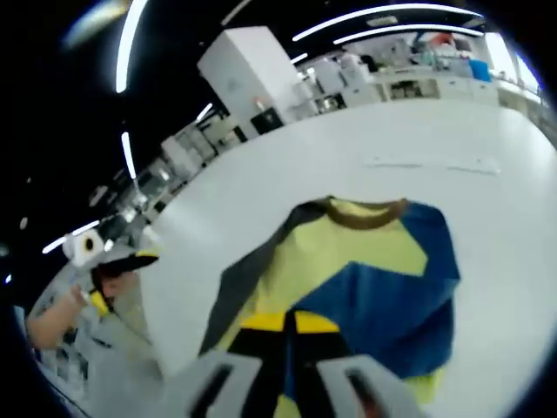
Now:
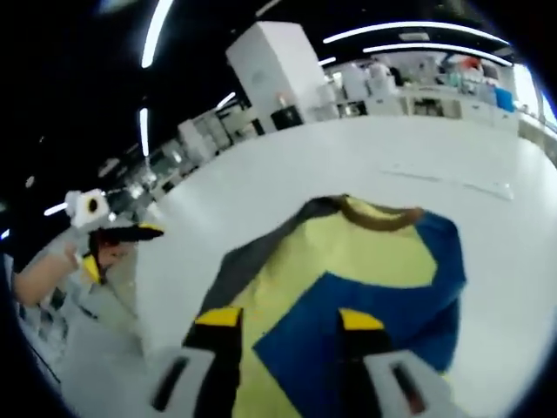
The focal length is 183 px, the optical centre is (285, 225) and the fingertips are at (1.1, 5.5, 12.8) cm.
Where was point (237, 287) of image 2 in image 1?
[238, 303]
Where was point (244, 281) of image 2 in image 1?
[244, 296]
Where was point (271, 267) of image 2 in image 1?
[267, 279]
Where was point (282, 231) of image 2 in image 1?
[273, 241]
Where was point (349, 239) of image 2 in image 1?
[338, 242]
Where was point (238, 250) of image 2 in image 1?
[233, 266]
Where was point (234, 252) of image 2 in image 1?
[230, 269]
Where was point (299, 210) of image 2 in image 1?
[287, 217]
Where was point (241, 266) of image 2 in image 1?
[239, 281]
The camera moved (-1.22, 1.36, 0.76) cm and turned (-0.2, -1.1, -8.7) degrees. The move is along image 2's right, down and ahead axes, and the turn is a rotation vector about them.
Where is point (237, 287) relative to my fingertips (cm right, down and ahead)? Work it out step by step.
In image 1: (238, 303)
Lens distortion: small
With the camera's turn undone = (238, 303) rotated by (0.2, 1.1, 8.7) degrees = (231, 294)
Disparity in y = 294 - 287 = 7 px, too small to triangulate
Estimated depth ≈ 20.4 cm
Right of the camera ≈ -5.8 cm
Down from the camera ≈ 7.4 cm
From the fingertips = (right, down, depth) - fingertips = (-5.8, 7.4, 20.4) - (1.1, 5.5, 12.8) = (-6.9, 1.9, 7.6) cm
Would the fingertips close on that exact spot? no
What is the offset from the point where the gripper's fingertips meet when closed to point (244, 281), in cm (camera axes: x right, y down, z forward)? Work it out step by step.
In image 1: (244, 296)
Lens distortion: small
With the camera's turn undone = (244, 296) rotated by (0.2, 1.1, 8.7) degrees = (238, 288)
Disparity in y = 288 - 281 = 7 px, too small to triangulate
Estimated depth ≈ 21.1 cm
Right of the camera ≈ -5.0 cm
Down from the camera ≈ 6.8 cm
From the fingertips = (right, down, depth) - fingertips = (-5.0, 6.8, 21.1) - (1.1, 5.5, 12.8) = (-6.1, 1.3, 8.3) cm
Would the fingertips close on that exact spot? no
